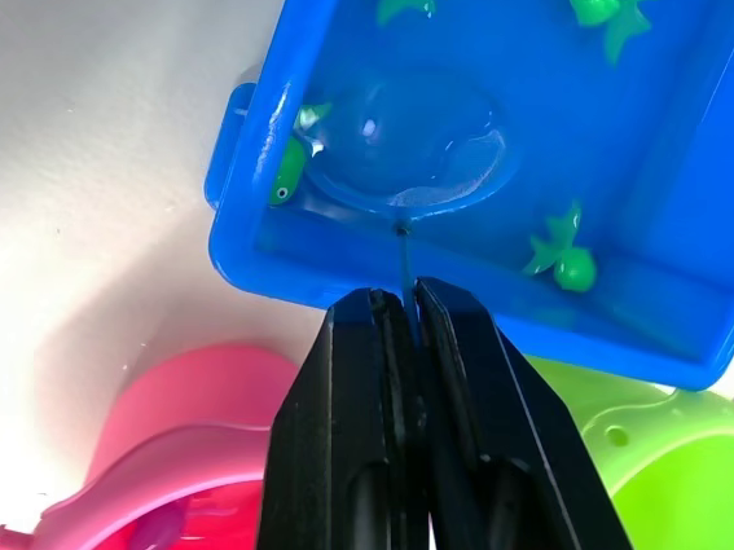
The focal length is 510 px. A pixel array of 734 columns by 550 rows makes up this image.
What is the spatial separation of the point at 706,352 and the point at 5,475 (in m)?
0.283

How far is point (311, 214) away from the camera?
0.176m

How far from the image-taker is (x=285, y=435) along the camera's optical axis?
62 mm

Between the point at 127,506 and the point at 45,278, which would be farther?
the point at 45,278

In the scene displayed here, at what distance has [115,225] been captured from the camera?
0.612 feet

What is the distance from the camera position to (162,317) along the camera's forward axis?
202 mm

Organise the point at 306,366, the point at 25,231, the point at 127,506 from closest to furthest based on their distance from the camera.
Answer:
the point at 306,366, the point at 127,506, the point at 25,231

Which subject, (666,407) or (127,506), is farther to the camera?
(666,407)

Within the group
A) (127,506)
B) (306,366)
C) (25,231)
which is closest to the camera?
(306,366)

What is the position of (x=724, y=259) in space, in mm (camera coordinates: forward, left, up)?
(201, -143, 6)

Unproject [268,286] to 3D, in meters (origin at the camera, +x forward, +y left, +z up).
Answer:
(0.122, 0.024, -0.003)

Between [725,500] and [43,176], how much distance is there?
0.971 feet

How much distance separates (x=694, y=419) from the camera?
184 mm

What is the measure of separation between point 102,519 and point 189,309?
98mm

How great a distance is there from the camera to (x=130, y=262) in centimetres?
19.2

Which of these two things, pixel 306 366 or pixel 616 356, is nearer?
pixel 306 366

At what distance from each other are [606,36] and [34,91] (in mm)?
211

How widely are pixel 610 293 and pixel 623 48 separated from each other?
105 mm

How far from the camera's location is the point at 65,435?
204 mm

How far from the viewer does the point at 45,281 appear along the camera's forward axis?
7.28 inches

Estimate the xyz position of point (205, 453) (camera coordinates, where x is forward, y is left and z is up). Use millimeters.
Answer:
(126, 40, -44)

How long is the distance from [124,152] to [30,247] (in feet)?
0.160

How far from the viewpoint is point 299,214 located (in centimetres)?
17.2
